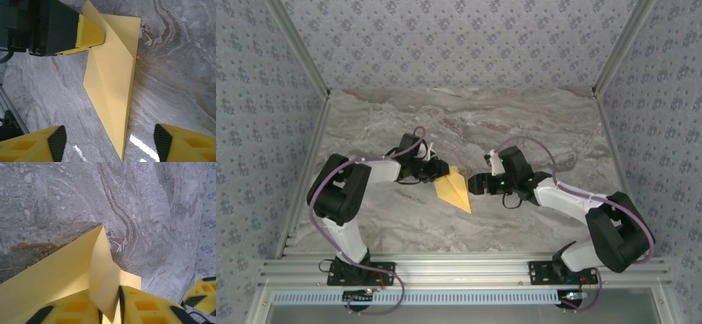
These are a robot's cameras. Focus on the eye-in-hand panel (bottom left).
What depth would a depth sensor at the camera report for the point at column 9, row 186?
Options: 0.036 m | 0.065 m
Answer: 0.065 m
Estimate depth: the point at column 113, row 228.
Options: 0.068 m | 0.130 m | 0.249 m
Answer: 0.130 m
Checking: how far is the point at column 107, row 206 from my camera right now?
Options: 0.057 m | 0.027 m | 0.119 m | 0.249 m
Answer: 0.119 m
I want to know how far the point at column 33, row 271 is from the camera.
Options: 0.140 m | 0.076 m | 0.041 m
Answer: 0.076 m
